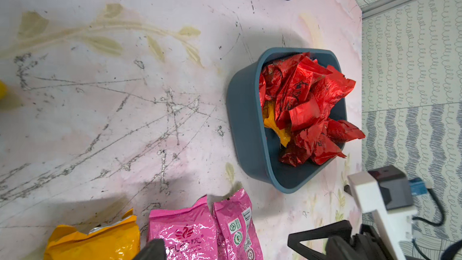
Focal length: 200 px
To get the yellow packet at (84, 259) farther from the gripper, should someone slide it right or left in the camera image?
Answer: left
Moving the pink packet at (240, 256) and the yellow packet at (84, 259) only sideways so that one eclipses the other as seen from the camera, which gets eclipsed, the pink packet at (240, 256) or the yellow packet at (84, 259)?
Answer: the pink packet
Seen from the camera, in which direction would pushing the yellow packet at (84, 259) sideways never bring it nearer to the pink packet at (240, 256): left or right?
Answer: left
If a sonar at the camera pinged, whose echo would come back last, the yellow packet at (84, 259) or the pink packet at (240, 256)?
Answer: the pink packet
